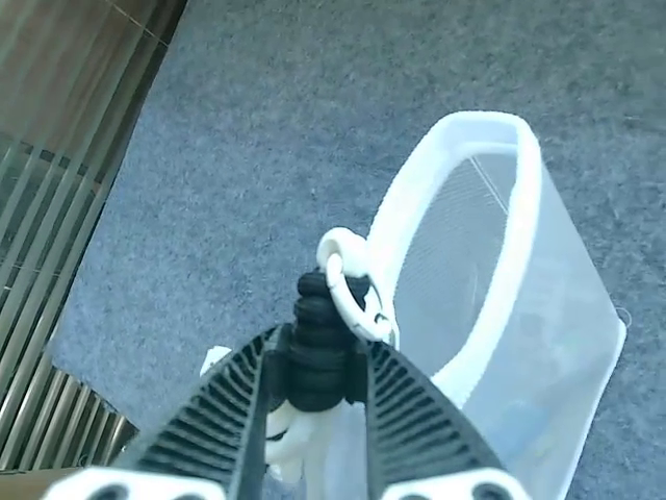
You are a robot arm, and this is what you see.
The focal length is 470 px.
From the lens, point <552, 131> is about 12.8 inches away.
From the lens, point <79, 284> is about 22.6 inches away.
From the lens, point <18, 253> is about 23.1 inches away.
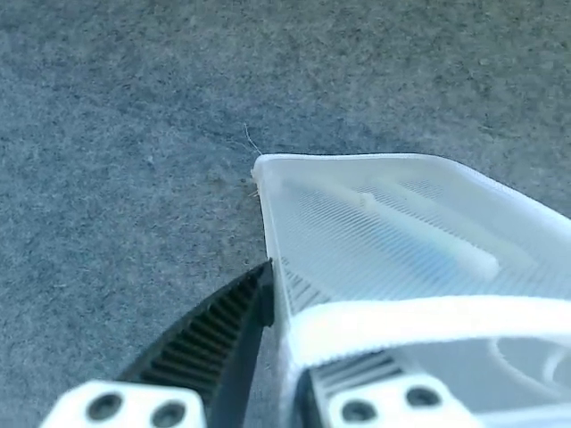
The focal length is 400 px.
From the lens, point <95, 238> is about 11.4 inches away.
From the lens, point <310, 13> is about 11.7 inches away.
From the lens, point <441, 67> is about 11.3 inches away.
